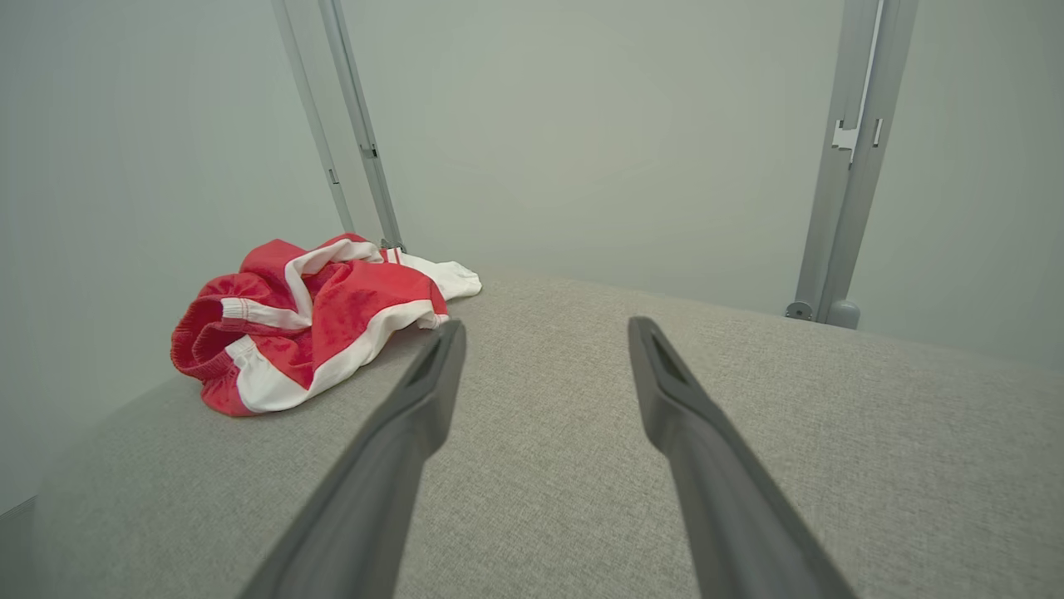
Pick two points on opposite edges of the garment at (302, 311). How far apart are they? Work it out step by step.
Actual size ≈ 25.6 cm
Edges: (191, 375), (406, 253)
Apparent size = sqrt((406 - 191)^2 + (375 - 253)^2) = 247 px
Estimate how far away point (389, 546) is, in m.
0.063
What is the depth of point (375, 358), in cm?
38.0
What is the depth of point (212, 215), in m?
0.804
